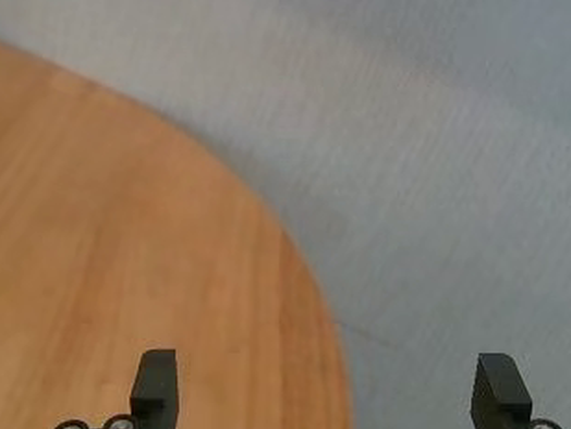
[request] In three-dimensional space, how far apart are the surface at (185, 193) and the surface at (315, 302)?
[reply] roughly 0.121 metres
[request] What is the depth value of the surface at (566, 413)?
[reply] roughly 0.622 metres
[request] Need depth of the surface at (185, 193) from the camera.
[reply] roughly 0.495 metres
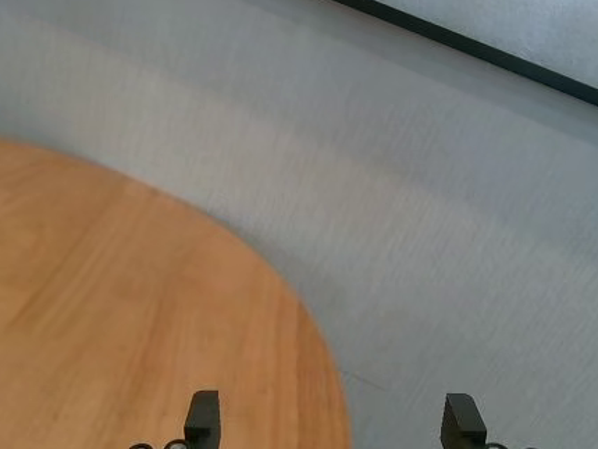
[request] In three-dimensional space, how far apart are the surface at (292, 302) and the surface at (257, 346)?
[reply] roughly 0.081 metres
[request] What is the depth value of the surface at (381, 281)?
[reply] roughly 0.573 metres
[request] Need depth of the surface at (554, 210) from the camera.
[reply] roughly 0.502 metres
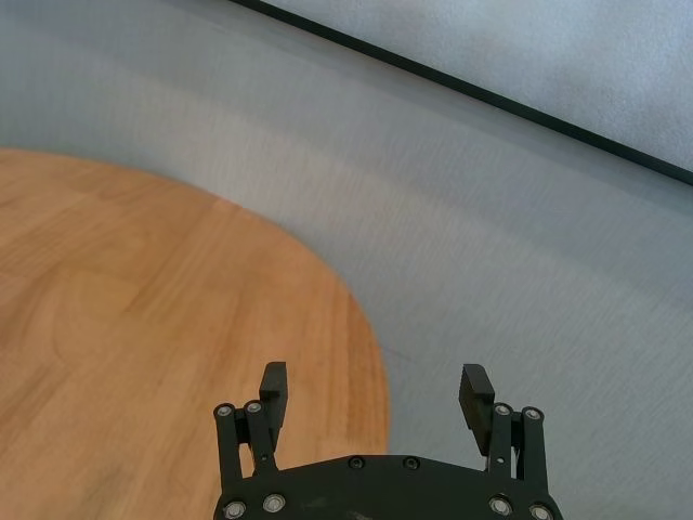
[request] In three-dimensional space, how far apart are the surface at (650, 473) and the surface at (577, 354)?
[reply] roughly 0.224 metres
[request] What is the depth value of the surface at (577, 354)?
[reply] roughly 0.557 metres
[request] Need depth of the surface at (650, 473) from the camera.
[reply] roughly 0.600 metres
